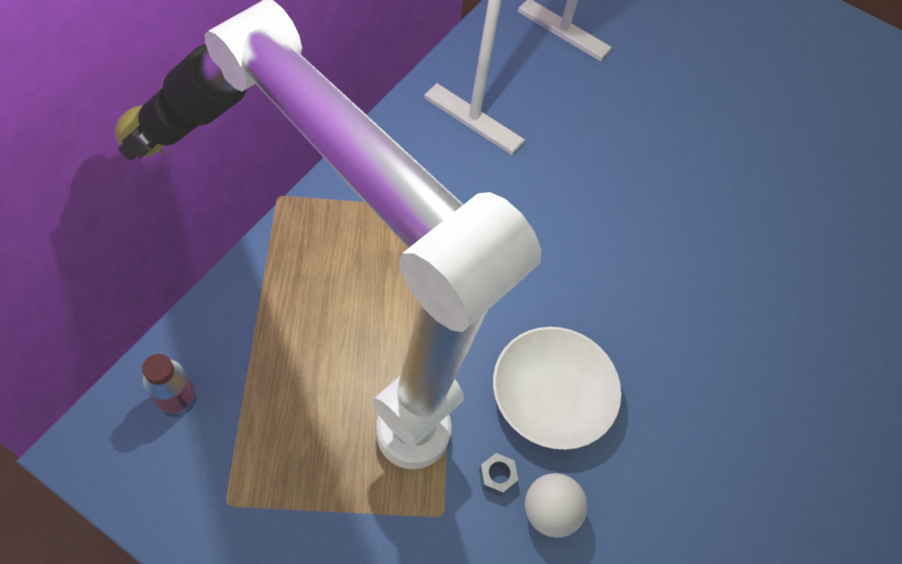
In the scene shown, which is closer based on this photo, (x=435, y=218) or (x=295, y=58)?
(x=435, y=218)

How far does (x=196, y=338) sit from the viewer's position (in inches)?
36.30

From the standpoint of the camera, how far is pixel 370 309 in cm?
96.1

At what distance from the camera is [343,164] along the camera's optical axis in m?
0.586

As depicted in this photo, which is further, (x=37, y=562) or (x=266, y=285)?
(x=37, y=562)

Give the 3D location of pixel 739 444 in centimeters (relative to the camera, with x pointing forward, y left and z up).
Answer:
(92.2, -34.6, -19.5)

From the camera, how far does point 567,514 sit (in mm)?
800

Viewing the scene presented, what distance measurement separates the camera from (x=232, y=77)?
2.506ft

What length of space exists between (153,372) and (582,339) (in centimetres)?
48.8

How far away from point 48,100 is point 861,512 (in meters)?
1.090

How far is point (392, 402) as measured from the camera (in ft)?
2.475

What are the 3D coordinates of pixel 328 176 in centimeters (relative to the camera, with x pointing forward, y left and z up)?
(105.2, 16.7, 14.4)

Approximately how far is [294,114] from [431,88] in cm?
51.3

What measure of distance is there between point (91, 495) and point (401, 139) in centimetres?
59.7

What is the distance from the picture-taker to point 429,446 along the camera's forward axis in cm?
84.9

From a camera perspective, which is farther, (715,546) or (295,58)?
(715,546)

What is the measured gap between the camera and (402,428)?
0.768 meters
